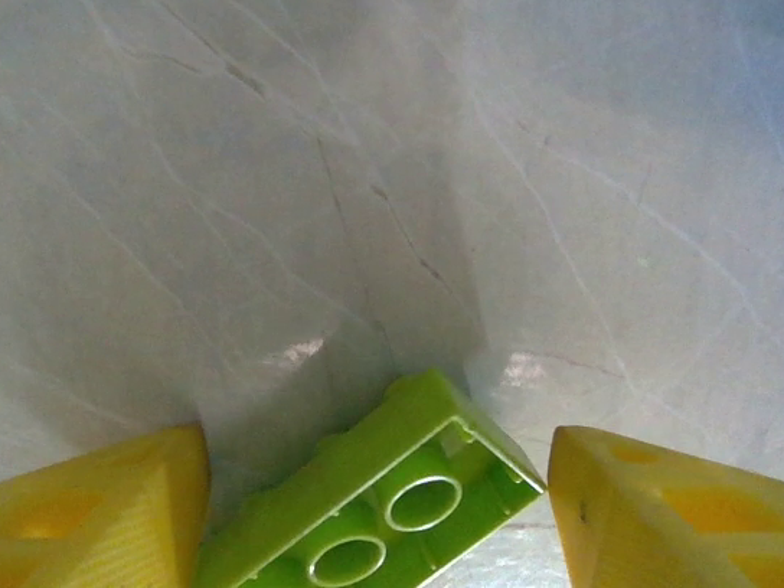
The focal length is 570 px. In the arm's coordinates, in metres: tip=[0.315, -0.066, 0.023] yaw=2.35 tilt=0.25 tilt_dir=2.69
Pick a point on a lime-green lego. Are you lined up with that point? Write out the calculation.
Lime-green lego: pixel (382, 509)
Going straight down, the gripper lands at: (378, 458)
Offset right in the image ≈ -0.003 m
Offset up in the image ≈ 0.001 m
Image right, in the arm's axes = (cos(yaw), sin(yaw)) = (cos(2.35), sin(2.35)) = (-0.703, 0.711)
Image up, in the arm's axes = (-sin(yaw), cos(yaw)) = (-0.711, -0.703)
Move = offset right × image right + offset up × image up = -0.003 × (-0.703, 0.711) + 0.001 × (-0.711, -0.703) = (0.001, -0.003) m
Target = tip + move = (0.315, -0.066) + (0.001, -0.003) = (0.316, -0.069) m
Distance to move = √(0.001² + (-0.003)²) = 0.003 m
Lined up (within 0.02 m)? 0.003 < 0.02, so yes
